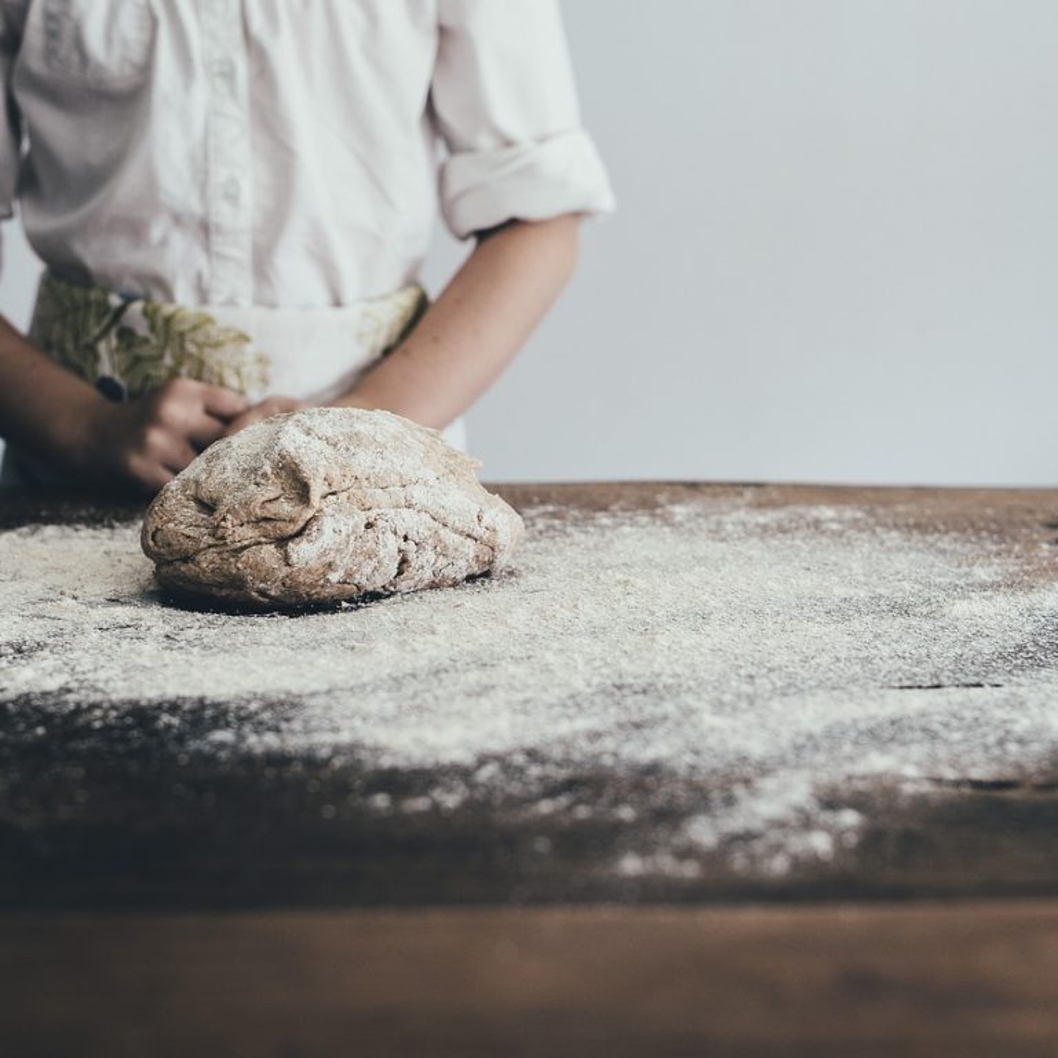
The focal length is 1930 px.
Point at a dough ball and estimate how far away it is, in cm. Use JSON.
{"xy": [327, 513], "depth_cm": 121.3}
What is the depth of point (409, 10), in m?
1.64
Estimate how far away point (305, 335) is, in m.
1.62
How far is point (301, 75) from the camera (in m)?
1.62
